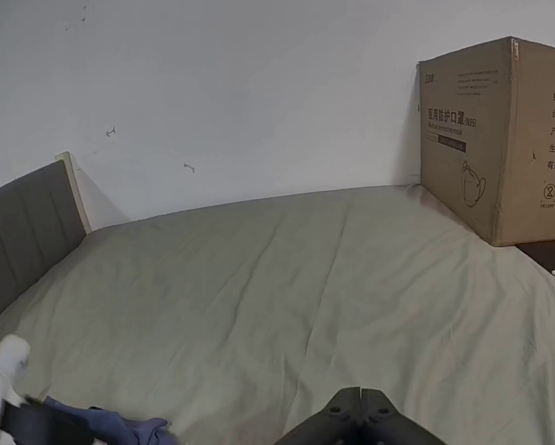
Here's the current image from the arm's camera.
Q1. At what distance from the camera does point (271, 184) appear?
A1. 1.24 m.

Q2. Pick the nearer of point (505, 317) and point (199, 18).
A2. Point (505, 317).

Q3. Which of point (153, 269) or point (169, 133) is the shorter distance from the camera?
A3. Point (153, 269).

